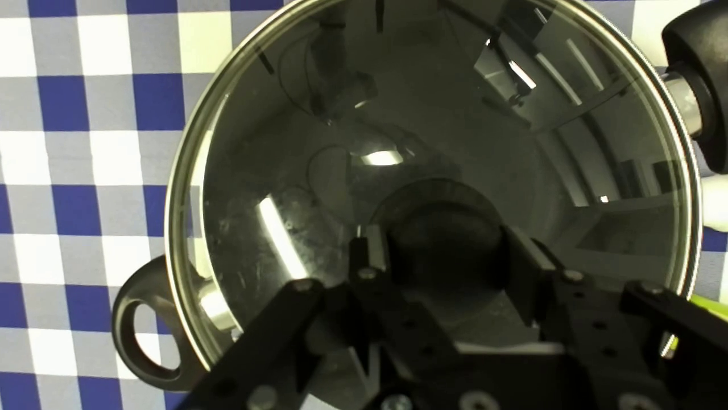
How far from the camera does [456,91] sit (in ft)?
0.642

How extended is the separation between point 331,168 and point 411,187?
4.6cm

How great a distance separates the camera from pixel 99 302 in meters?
0.365

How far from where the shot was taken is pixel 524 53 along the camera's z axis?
0.193 meters

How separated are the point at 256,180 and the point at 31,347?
1.121 feet

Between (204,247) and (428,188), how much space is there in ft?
0.378

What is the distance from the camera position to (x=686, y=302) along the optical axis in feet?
0.370

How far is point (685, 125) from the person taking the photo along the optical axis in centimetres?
19.0

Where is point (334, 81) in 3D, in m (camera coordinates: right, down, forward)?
(-0.014, -0.059, 0.196)

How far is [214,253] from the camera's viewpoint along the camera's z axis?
207mm

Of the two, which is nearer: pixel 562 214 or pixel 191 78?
pixel 562 214

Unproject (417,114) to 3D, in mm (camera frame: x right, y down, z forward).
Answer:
(25, -44, 197)

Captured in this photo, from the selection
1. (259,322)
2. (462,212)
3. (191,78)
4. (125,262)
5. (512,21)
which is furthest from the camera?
(125,262)

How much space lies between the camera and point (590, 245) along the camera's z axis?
0.203 metres

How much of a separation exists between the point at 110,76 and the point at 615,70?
34.3cm

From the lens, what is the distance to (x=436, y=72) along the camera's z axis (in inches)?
7.65

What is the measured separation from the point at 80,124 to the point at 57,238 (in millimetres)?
101

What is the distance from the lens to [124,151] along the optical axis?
0.336 metres

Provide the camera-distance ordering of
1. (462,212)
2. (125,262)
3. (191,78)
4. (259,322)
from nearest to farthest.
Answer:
(259,322) → (462,212) → (191,78) → (125,262)

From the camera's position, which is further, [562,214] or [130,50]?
[130,50]

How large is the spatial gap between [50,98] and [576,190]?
1.262ft

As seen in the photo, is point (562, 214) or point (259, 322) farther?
point (562, 214)

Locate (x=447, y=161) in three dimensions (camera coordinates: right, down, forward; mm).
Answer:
(40, -22, 199)
